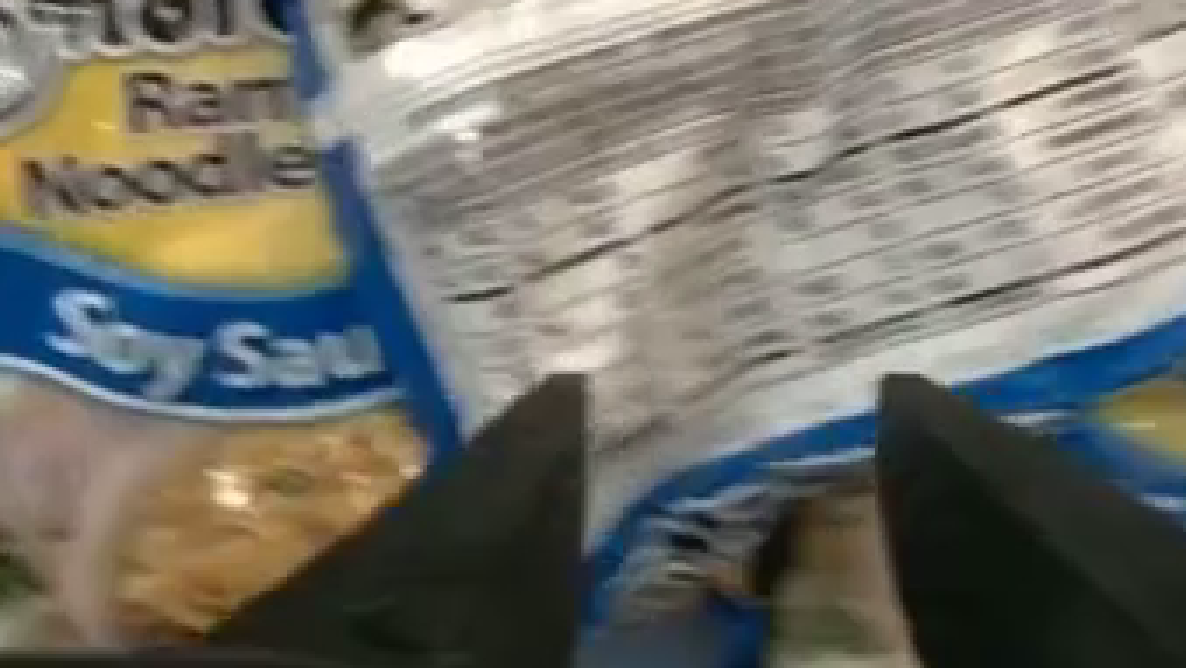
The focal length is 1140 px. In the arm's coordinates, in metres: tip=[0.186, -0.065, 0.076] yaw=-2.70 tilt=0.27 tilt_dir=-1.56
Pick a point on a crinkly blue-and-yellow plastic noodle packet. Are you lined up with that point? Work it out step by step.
Crinkly blue-and-yellow plastic noodle packet: pixel (816, 110)
Going straight down, the gripper lands at: (690, 357)
Error right in the picture ≈ 0.016 m
Error up in the picture ≈ 0.030 m
Picture right, in the arm's axes = (cos(yaw), sin(yaw)) = (cos(-2.70), sin(-2.70)) = (-0.904, -0.427)
Picture up, in the arm's axes = (-sin(yaw), cos(yaw)) = (0.427, -0.904)
Move = error right × picture right + error up × picture up = 0.016 × (-0.904, -0.427) + 0.030 × (0.427, -0.904) = (-0.002, -0.034) m
Target = tip + move = (0.186, -0.065) + (-0.002, -0.034) = (0.184, -0.099) m
Length of the move = √((-0.002)² + (-0.034)²) = 0.034 m
Lined up (within 0.02 m)? 0.034 ≥ 0.02, so no
